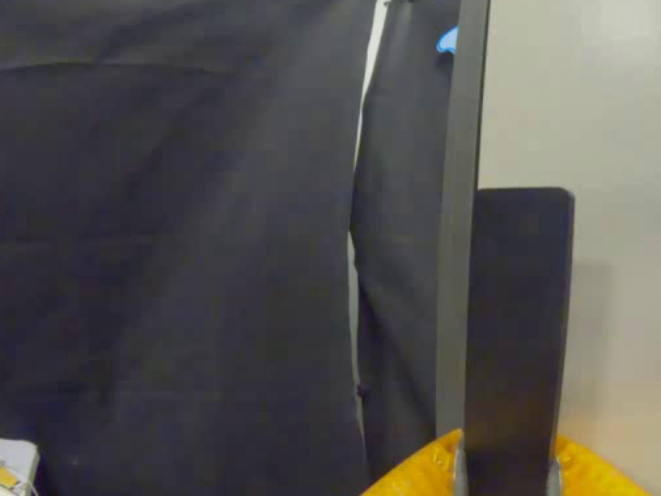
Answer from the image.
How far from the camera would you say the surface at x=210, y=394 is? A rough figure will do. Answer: roughly 616 mm
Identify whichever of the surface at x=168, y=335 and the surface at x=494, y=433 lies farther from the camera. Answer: the surface at x=168, y=335
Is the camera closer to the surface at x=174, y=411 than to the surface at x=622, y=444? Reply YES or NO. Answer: NO
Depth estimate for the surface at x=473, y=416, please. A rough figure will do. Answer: roughly 113 mm
